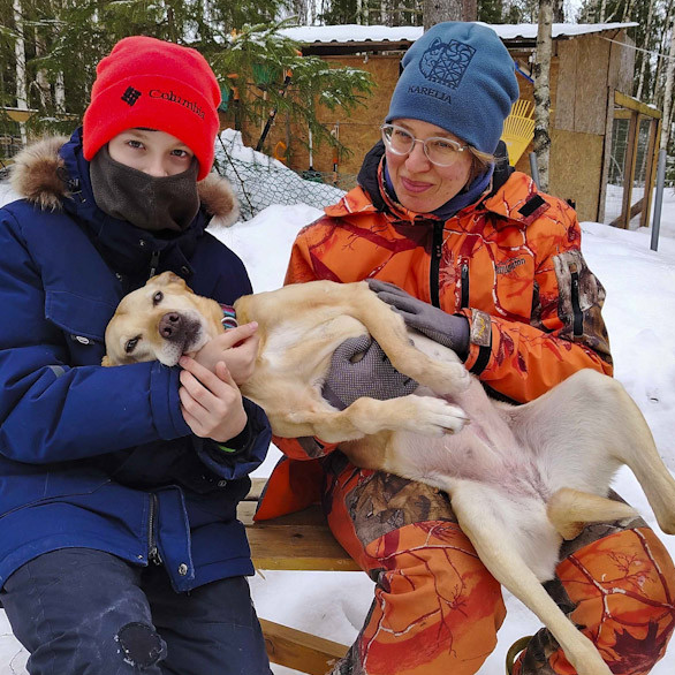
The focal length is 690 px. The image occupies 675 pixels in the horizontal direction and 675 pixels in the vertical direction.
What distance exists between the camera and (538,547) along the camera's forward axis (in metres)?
1.85

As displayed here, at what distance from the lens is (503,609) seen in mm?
1915

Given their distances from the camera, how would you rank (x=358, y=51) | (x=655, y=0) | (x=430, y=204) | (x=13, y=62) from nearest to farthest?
(x=430, y=204)
(x=13, y=62)
(x=358, y=51)
(x=655, y=0)

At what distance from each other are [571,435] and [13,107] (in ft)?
26.3

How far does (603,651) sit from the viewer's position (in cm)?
173

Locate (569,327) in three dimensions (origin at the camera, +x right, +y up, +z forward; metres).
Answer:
(0.73, 0.03, 2.17)

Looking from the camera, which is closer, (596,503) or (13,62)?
(596,503)

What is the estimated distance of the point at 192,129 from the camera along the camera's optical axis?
1983 millimetres

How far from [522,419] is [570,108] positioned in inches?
420

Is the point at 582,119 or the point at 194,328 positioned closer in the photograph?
the point at 194,328

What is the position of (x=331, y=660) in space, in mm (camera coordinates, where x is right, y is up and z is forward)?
(-19, -1048, 2304)

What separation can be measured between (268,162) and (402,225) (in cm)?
517

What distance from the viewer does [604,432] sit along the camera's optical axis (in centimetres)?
202

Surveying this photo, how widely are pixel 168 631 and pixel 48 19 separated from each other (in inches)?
250

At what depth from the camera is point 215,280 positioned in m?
2.28

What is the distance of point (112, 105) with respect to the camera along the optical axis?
1912 mm

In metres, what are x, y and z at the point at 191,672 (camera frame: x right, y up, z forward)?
(-0.37, -0.86, 1.83)

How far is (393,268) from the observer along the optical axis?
2259 millimetres

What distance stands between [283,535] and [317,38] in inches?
425

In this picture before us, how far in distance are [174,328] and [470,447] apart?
90 centimetres

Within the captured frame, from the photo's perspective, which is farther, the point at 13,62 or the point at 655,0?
the point at 655,0

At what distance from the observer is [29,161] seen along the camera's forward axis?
6.33 ft

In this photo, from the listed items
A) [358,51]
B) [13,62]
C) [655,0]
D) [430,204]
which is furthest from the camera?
[655,0]
